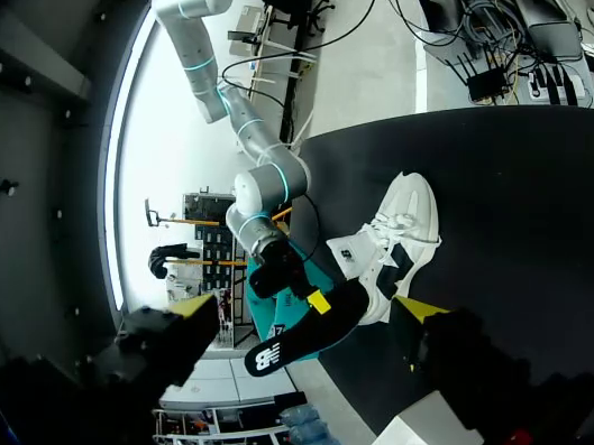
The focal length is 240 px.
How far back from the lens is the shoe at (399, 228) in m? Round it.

Roughly 0.32 metres.

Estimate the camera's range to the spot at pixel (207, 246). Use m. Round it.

I'd say 2.88 metres.

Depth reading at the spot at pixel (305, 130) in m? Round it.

It's 2.75 metres away.

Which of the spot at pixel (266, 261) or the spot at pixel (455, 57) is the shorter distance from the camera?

The spot at pixel (266, 261), by the look of it.

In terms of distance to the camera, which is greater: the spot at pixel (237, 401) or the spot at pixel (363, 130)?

The spot at pixel (237, 401) sits farther back.

